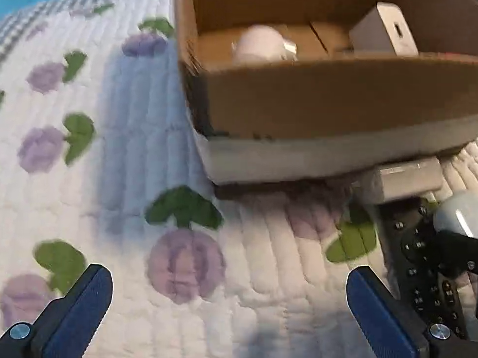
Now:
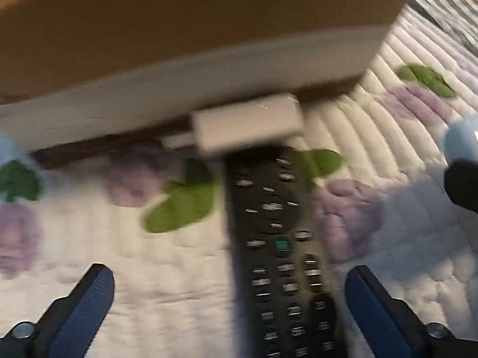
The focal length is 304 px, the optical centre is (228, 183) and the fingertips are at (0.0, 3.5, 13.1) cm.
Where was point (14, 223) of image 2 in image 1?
[189, 249]
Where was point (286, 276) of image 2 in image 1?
[433, 296]
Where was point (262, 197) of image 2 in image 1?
[414, 237]
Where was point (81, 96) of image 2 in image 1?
[303, 147]
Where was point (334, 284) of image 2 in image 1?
[460, 302]
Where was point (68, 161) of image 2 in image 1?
[243, 193]
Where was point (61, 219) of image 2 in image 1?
[245, 248]
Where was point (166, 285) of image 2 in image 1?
[343, 306]
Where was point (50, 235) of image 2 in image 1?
[234, 263]
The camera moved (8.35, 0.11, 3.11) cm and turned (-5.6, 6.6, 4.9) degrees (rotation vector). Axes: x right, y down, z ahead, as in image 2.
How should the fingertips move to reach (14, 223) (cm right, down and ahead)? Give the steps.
In image 1: (189, 249)
Lens distortion: too large to triangulate
Estimated depth: about 14.2 cm
Right of the camera: about -12.4 cm
Down from the camera: about 2.3 cm
From the fingertips = (right, down, depth) - fingertips = (-12.4, 2.3, 14.2) - (0.0, 3.5, 13.1) = (-12.4, -1.2, 1.1) cm
Is that point where the fingertips would close? no
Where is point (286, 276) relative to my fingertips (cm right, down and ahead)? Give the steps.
In image 1: (433, 296)
Lens distortion: too large to triangulate
Estimated depth: about 12.8 cm
Right of the camera: about 2.6 cm
Down from the camera: about 4.1 cm
From the fingertips = (right, down, depth) - fingertips = (2.6, 4.1, 12.8) - (0.0, 3.5, 13.1) = (2.6, 0.6, -0.3) cm
Is that point where the fingertips would close? maybe
